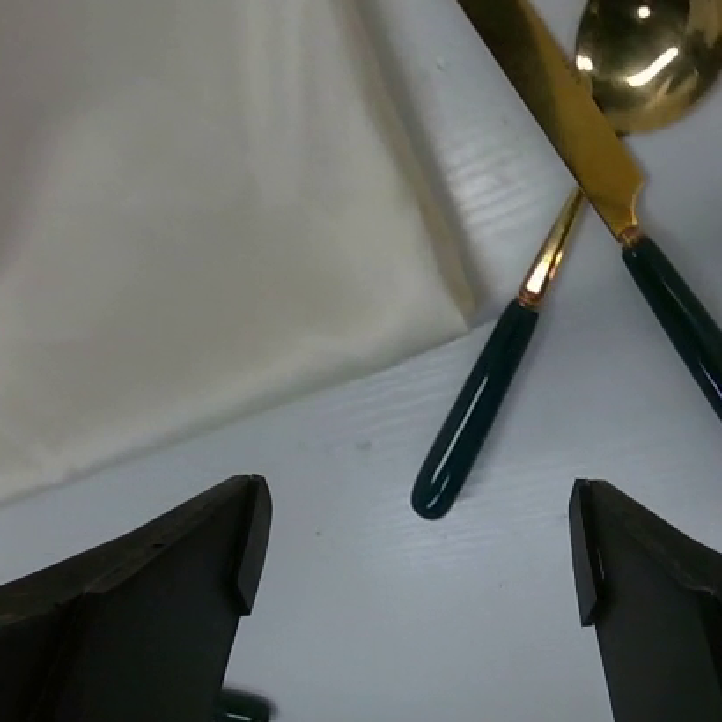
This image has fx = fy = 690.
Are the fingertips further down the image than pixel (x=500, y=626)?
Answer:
no
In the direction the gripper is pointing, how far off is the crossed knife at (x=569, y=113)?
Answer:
approx. 4.3 inches
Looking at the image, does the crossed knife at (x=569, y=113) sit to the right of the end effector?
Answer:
yes
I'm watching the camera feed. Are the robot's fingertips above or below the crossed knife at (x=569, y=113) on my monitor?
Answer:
below
